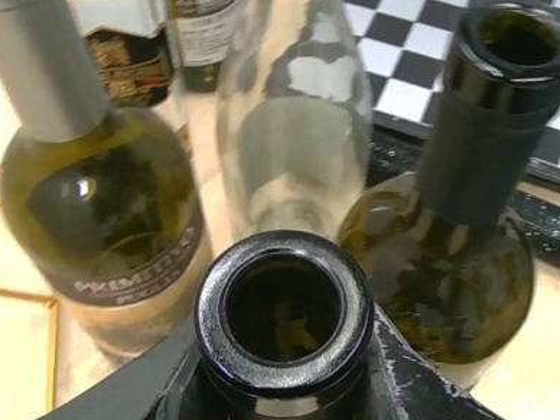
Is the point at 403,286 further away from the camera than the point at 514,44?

Yes.

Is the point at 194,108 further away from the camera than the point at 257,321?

Yes.

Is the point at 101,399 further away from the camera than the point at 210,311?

No.

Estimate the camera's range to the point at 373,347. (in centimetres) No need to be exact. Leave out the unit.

11

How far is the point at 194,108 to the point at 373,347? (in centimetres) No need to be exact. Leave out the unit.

42

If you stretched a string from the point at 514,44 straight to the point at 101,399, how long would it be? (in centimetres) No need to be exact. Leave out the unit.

11

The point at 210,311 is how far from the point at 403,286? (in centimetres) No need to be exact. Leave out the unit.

10

